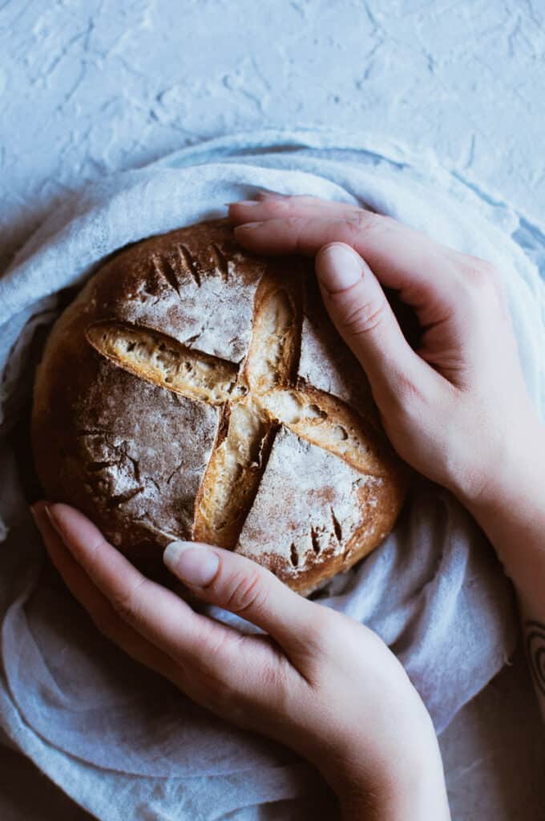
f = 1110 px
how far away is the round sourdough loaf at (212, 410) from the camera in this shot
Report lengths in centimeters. 49.0 cm
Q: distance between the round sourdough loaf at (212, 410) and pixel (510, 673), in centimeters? 22.9 cm
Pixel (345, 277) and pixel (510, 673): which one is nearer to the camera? pixel (345, 277)
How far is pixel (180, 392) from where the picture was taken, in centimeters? 49.3 cm
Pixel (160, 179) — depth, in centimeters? 53.3 cm
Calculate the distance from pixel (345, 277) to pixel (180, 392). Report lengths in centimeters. 8.9 cm
